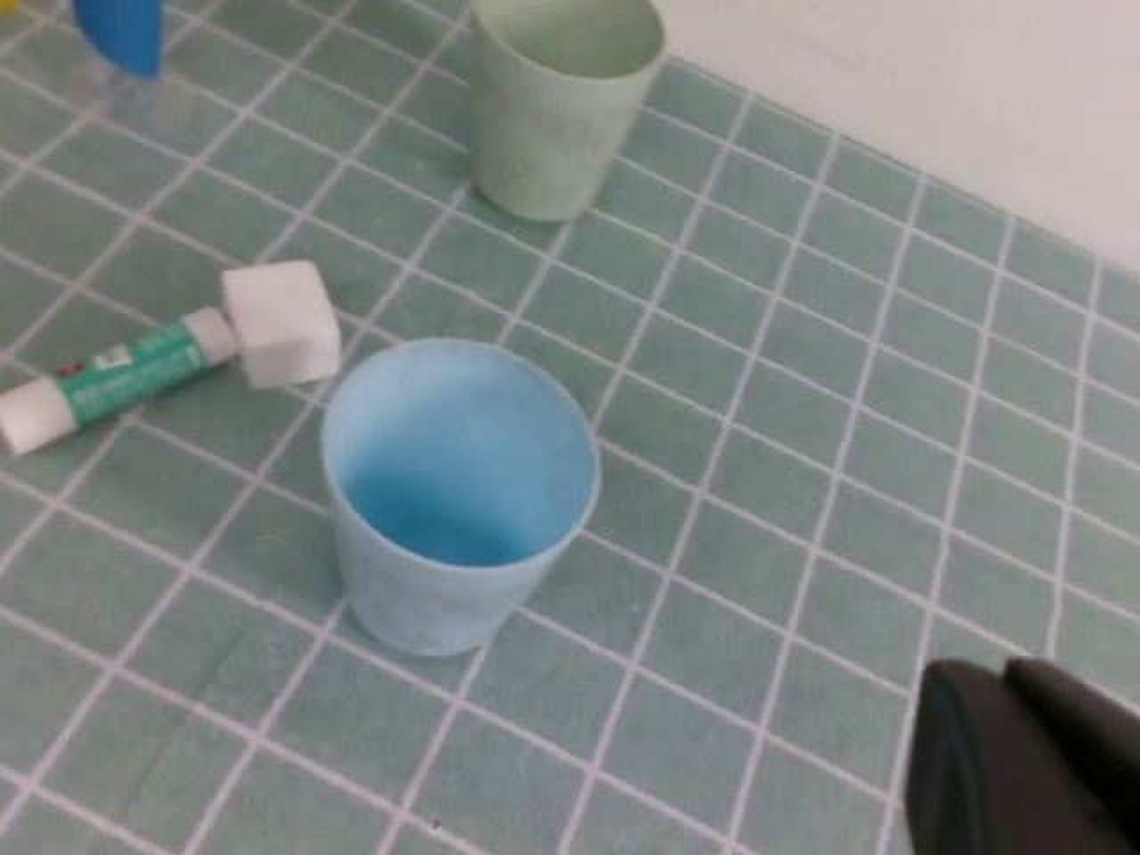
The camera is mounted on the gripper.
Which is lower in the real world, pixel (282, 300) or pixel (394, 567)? pixel (282, 300)
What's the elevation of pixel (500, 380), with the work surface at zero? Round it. approximately 8 cm
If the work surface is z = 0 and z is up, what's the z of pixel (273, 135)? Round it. approximately 0 cm
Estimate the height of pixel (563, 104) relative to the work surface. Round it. approximately 7 cm
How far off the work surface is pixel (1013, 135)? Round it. approximately 4 cm
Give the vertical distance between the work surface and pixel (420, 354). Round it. approximately 9 cm
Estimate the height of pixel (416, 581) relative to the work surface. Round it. approximately 8 cm
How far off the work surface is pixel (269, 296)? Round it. approximately 3 cm
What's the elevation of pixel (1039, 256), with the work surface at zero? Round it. approximately 0 cm
